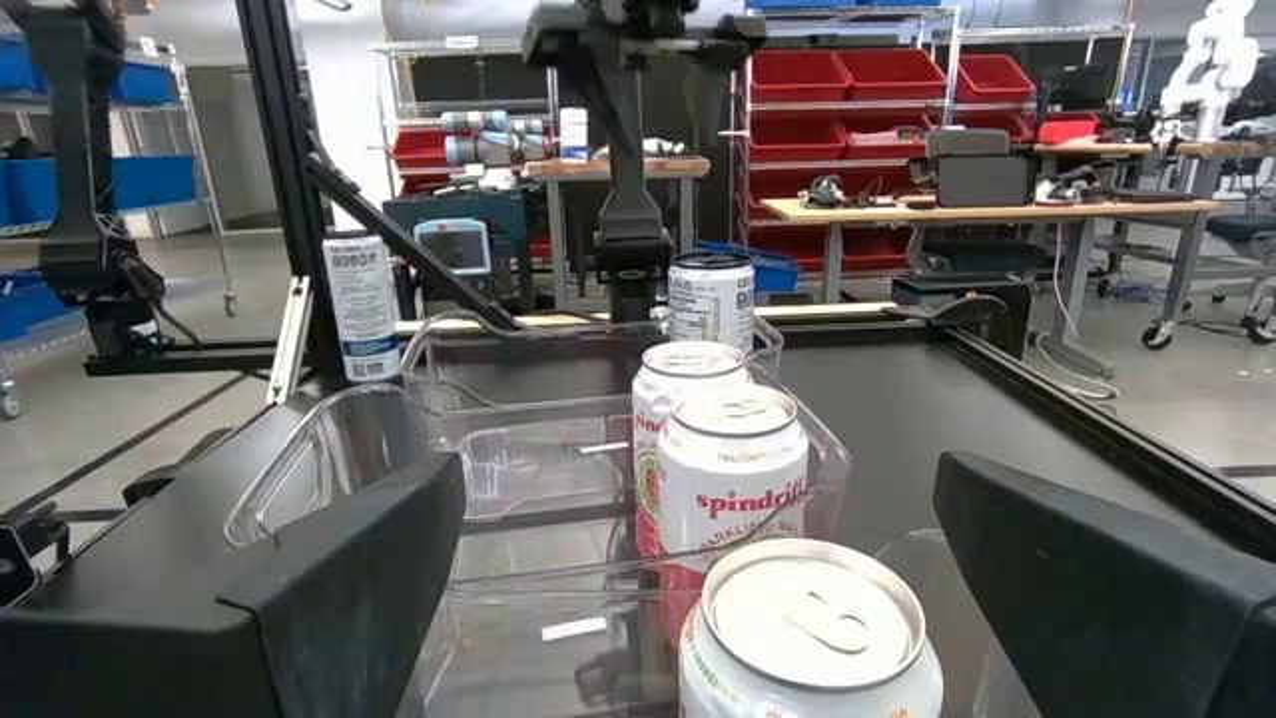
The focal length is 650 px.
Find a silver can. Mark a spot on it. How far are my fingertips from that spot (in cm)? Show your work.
Where the fingertips would meet: pixel (702, 473), depth ≈ 10.9 cm
Silver can: pixel (710, 278), depth ≈ 41.7 cm
Ahead = object depth − fingertip depth = 41.7 − 10.9 = 30.8 cm
Right of the fingertips ≈ 3.5 cm
Down from the fingertips ≈ -7.4 cm
Straight-line distance = √(ahead² + right² + down²) = √(30.8² + 3.5² + (-7.4)²) = 31.9 cm
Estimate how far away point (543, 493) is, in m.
0.459
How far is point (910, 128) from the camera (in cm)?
285.8
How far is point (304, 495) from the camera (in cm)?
31.2
